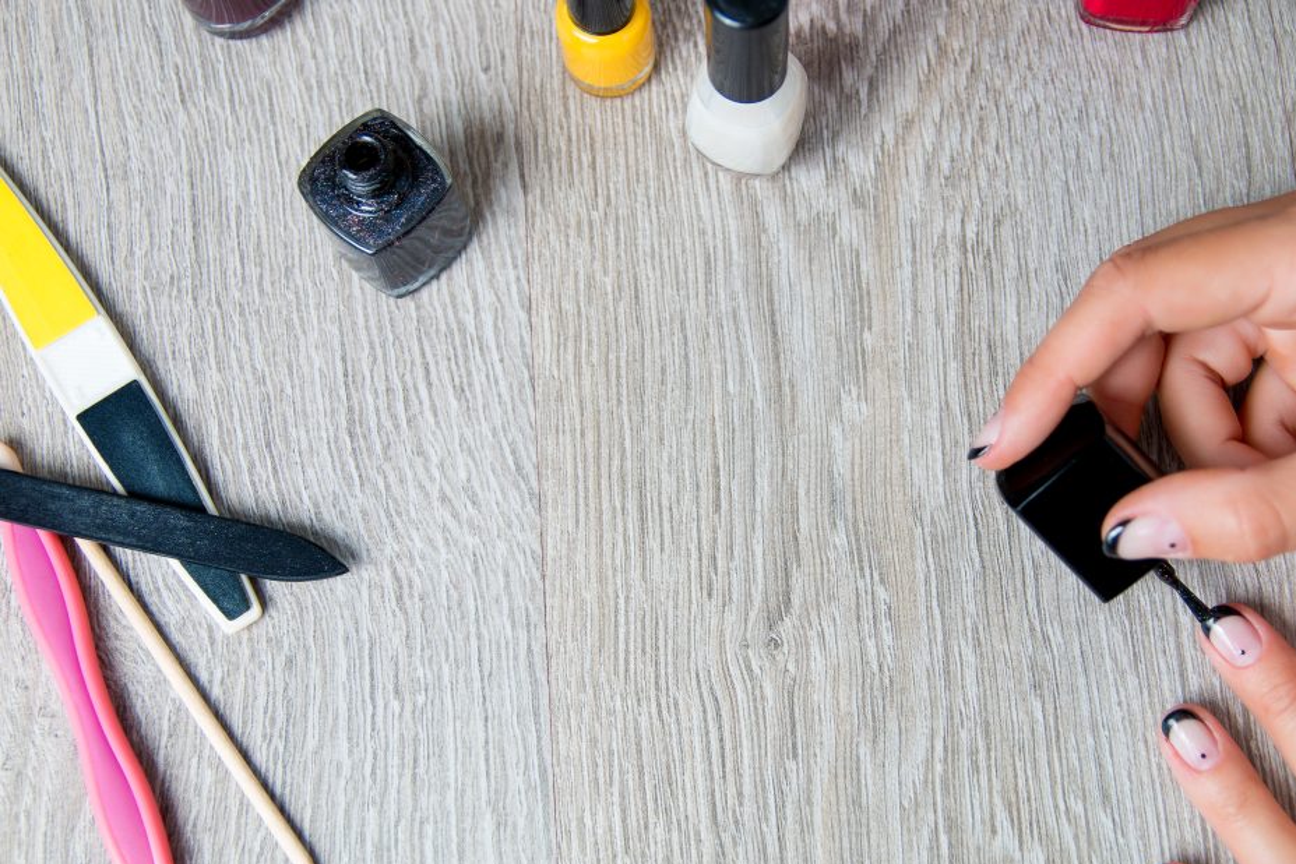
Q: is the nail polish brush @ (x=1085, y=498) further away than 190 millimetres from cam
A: yes
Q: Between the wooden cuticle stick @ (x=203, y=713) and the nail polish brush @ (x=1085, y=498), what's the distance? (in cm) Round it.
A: 20 centimetres
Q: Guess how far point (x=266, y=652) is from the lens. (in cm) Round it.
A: 40 centimetres
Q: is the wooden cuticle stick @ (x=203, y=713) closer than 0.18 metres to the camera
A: no
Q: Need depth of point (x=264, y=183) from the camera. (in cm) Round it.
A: 41 centimetres
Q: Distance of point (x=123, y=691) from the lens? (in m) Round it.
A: 0.40 metres
